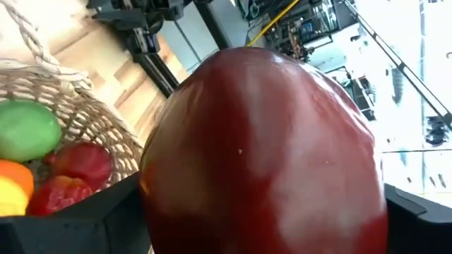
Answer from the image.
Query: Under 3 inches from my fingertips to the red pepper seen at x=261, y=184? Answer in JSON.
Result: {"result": true}
